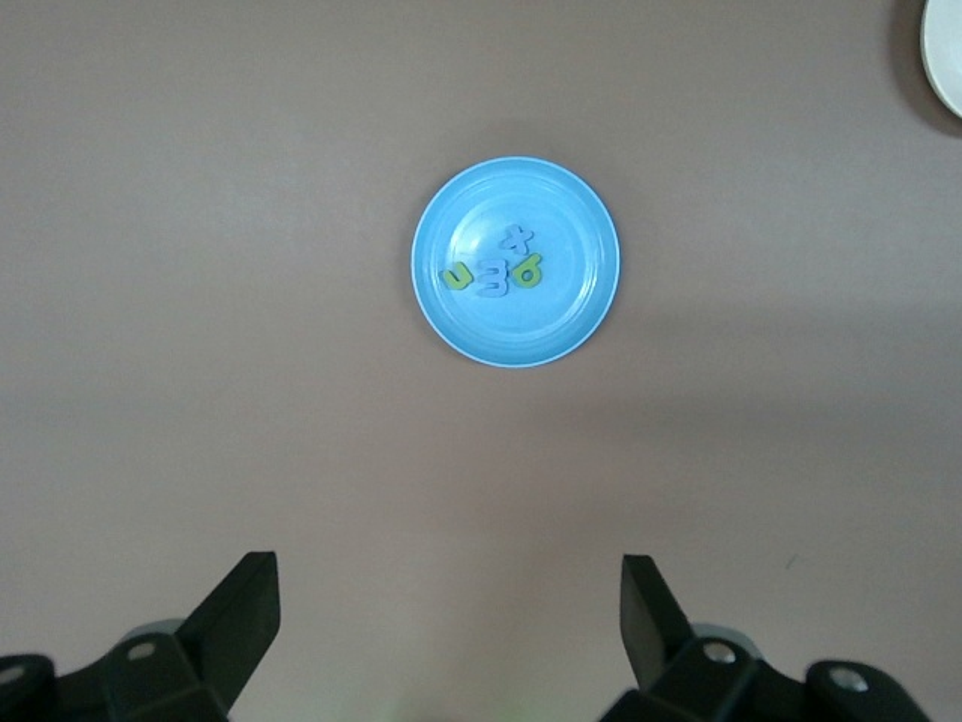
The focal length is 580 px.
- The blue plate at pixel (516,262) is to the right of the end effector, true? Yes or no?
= yes
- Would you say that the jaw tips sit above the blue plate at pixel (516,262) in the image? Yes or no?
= no
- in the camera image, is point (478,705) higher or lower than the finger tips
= lower
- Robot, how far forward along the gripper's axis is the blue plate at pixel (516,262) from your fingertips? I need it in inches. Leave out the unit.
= 16.7
